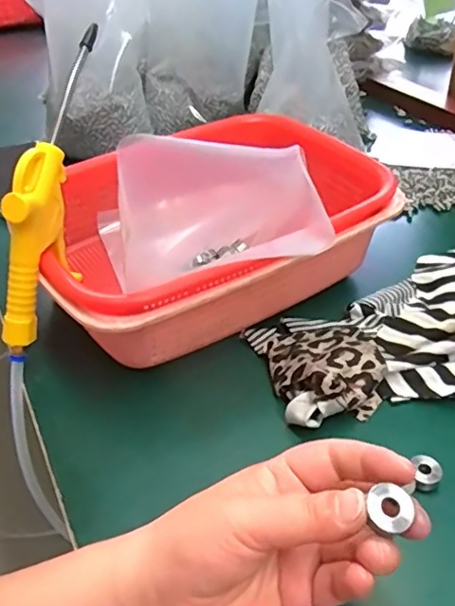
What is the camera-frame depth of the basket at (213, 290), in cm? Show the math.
Opposite edges: (47, 293), (378, 161)
Actual span across the line of sight ≈ 29.9 cm
Apparent span = √((378 - 47)² + (293 - 161)²) = 356 px
Focal length ≈ 560 px
Depth = focal length · actual span / apparent span = 560 · 29.9 / 356 = 47.0 cm
